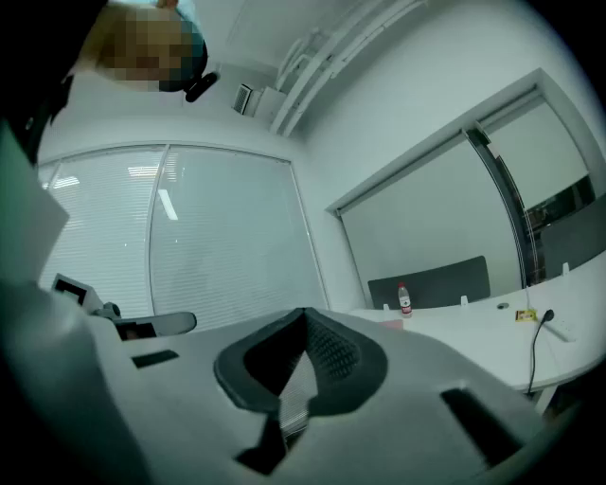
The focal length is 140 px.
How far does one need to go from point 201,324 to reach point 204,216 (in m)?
0.68

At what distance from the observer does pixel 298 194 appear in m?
1.37

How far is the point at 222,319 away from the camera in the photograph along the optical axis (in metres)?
0.72

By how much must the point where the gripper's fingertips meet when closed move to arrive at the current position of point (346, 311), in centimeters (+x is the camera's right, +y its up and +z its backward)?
(38.7, -60.2, -107.2)

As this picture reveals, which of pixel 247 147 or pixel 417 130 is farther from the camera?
pixel 247 147

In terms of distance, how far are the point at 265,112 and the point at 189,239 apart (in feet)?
5.59

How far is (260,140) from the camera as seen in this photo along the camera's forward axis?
1.32 meters

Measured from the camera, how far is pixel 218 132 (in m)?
1.07

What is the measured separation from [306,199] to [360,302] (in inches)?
45.77

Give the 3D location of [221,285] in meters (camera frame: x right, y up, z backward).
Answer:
(-0.510, -0.289, -0.782)

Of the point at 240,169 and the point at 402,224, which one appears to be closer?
the point at 402,224

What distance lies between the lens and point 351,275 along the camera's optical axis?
1362 mm

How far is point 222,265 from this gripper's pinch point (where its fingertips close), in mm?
889

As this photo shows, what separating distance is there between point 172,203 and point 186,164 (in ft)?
1.20

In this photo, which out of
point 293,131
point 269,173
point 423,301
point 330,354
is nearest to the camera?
point 330,354

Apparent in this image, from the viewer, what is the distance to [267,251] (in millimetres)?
1022

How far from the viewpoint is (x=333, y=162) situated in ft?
4.32

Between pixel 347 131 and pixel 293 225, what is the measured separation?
41.31 inches

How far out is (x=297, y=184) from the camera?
139.1 cm

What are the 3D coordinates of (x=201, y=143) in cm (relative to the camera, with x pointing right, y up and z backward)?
(-88.6, 82.2, -93.5)

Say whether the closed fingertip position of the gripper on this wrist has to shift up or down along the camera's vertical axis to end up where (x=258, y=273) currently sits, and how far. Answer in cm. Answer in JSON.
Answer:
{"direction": "down", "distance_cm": 18.3}

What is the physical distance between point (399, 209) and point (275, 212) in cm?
100.6

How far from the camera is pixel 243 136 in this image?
1.22 meters

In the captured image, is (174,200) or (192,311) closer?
(192,311)

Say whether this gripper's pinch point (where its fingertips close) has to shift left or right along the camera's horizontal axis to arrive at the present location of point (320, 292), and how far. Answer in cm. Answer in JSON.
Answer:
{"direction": "right", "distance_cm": 14.6}

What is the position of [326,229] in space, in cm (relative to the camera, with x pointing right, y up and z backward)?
(21.7, 8.9, -137.7)

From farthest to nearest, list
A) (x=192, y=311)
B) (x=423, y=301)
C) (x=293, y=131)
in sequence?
1. (x=293, y=131)
2. (x=423, y=301)
3. (x=192, y=311)
